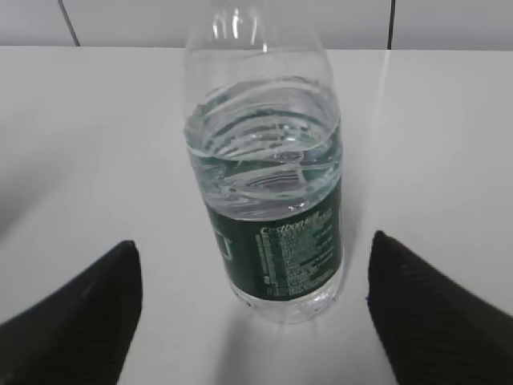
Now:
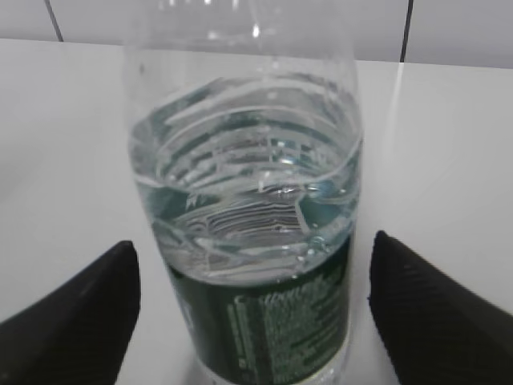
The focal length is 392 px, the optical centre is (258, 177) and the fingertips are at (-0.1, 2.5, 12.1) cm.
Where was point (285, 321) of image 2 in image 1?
[295, 245]
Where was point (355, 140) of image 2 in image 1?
[335, 121]
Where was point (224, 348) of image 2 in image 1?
[253, 269]
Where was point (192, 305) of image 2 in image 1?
[231, 239]
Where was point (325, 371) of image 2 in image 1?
[326, 288]
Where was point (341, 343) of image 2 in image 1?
[337, 267]
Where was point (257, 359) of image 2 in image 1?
[277, 275]
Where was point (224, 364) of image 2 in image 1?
[253, 282]
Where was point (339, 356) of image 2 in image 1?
[336, 276]
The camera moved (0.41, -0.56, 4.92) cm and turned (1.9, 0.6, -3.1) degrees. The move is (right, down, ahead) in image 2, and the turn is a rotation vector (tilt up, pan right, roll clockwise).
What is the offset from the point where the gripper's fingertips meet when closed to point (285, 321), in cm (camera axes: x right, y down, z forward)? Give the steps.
Match in image 1: (295, 245)
Lens distortion: small
Without the rotation = (295, 245) rotated by (-1.9, -0.6, 3.1) degrees = (287, 260)
Parallax in y = 260 − 321 = -61 px
Pixels from centre = 260 − 177 = 83 px
Depth = (focal length × move down − pixels from centre × move ahead) / parallax = (392 × (-0.56) − 83 × 4.92) / (-61) = (-219.52 − 408.36) / (-61) = -627.88 / (-61) = 10.3 cm
Right of the camera = (x − centre x) × depth / focal length = (285 − 258) × 10.3 / 392 = 0.7 cm
Down from the camera = (y − centre y) × depth / focal length = (321 − 177) × 10.3 / 392 = 3.8 cm
From the fingertips = (right, down, depth) − fingertips = (0.7, 3.8, 10.3) − (-0.1, 2.5, 12.1) = (0.8, 1.3, -1.8) cm
If I closed now, would that point be between the fingertips? yes
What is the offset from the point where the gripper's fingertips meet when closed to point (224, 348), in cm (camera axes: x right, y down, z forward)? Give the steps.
Match in image 1: (253, 269)
Lens distortion: small
Without the rotation = (253, 269) rotated by (-1.9, -0.6, 3.1) degrees = (243, 282)
Parallax in y = 282 − 348 = -66 px
Pixels from centre = 282 − 177 = 105 px
Depth = (focal length × move down − pixels from centre × move ahead) / parallax = (392 × (-0.56) − 105 × 4.92) / (-66) = (-219.52 − 516.6) / (-66) = -736.12 / (-66) = 11.2 cm
Right of the camera = (x − centre x) × depth / focal length = (224 − 258) × 11.2 / 392 = -1.0 cm
Down from the camera = (y − centre y) × depth / focal length = (348 − 177) × 11.2 / 392 = 4.9 cm
From the fingertips = (right, down, depth) − fingertips = (-1.0, 4.9, 11.2) − (-0.1, 2.5, 12.1) = (-0.9, 2.4, -0.9) cm
If I closed now, would that point be between the fingertips? maybe
